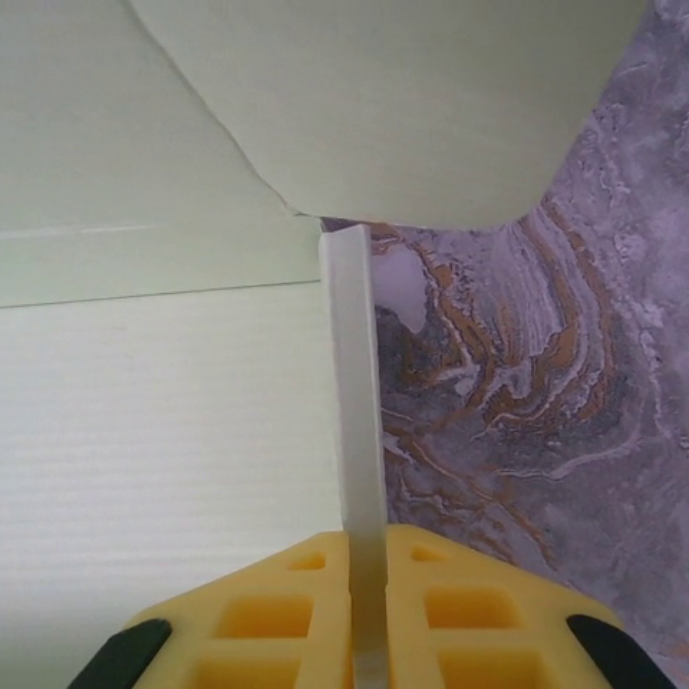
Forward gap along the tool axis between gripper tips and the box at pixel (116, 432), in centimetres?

4.5

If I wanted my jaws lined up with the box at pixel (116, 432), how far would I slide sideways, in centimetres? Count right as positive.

-6.0

